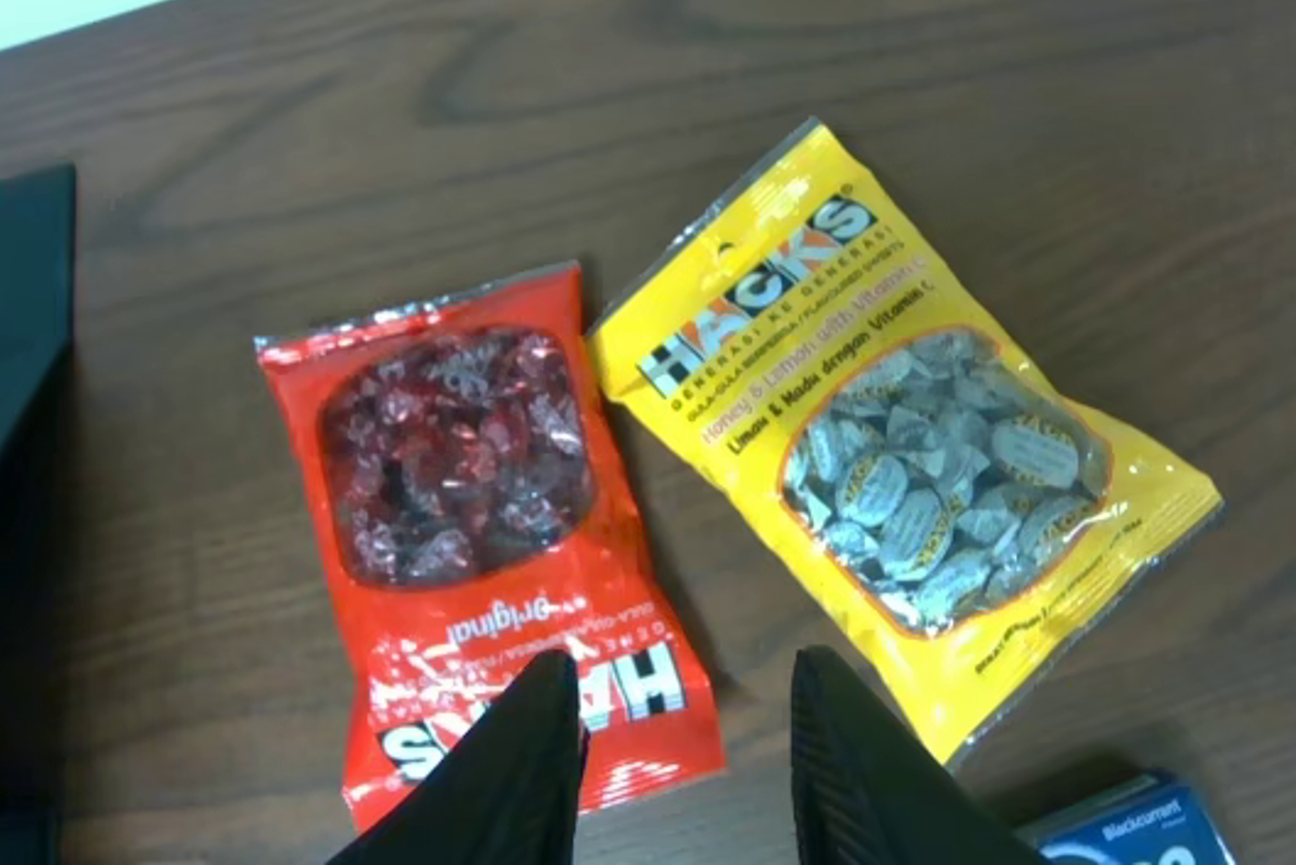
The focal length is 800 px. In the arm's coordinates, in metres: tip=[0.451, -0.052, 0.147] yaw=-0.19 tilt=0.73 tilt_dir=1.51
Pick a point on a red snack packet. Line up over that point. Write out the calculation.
Red snack packet: pixel (439, 395)
Spot straight below the gripper: (734, 683)
Error right in the image ≈ -0.090 m
Error up in the image ≈ 0.086 m
Image right, in the arm's axes = (cos(yaw), sin(yaw)) = (cos(-0.19), sin(-0.19)) = (0.982, -0.189)
Image up, in the arm's axes = (-sin(yaw), cos(yaw)) = (0.189, 0.982)
Move = error right · image right + error up · image up = -0.090 · (0.982, -0.189) + 0.086 · (0.189, 0.982) = (-0.072, 0.101) m
Goal = tip + move = (0.451, -0.052) + (-0.072, 0.101) = (0.379, 0.049) m
Distance to move = √((-0.072)² + 0.101²) = 0.124 m
Lined up already (within 0.02 m)? 0.124 ≥ 0.02, so no
